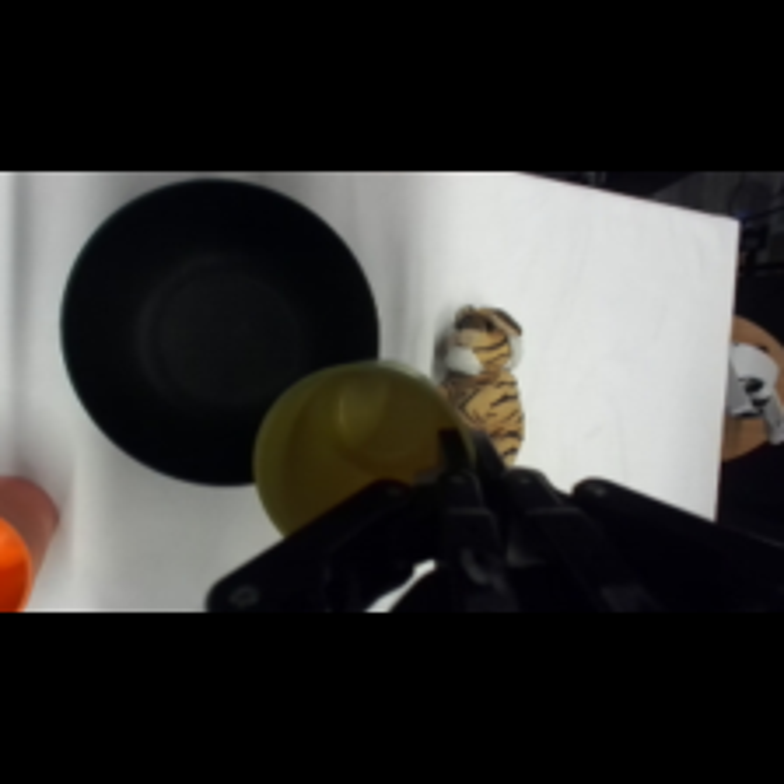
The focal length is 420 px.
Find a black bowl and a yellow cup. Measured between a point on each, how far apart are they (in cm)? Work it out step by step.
Black bowl: pixel (215, 323), depth ≈ 29.7 cm
Yellow cup: pixel (348, 442), depth ≈ 21.2 cm
Offset in the image plane ≈ 12.7 cm
Depth offset = 29.7 − 21.2 = 8.5 cm
Total distance = √(offset in the image plane² + depth offset²) = √(12.7² + 8.5²) = 15.3 cm
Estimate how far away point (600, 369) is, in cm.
44.5
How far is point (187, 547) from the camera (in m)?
0.302
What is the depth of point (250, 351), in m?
0.307
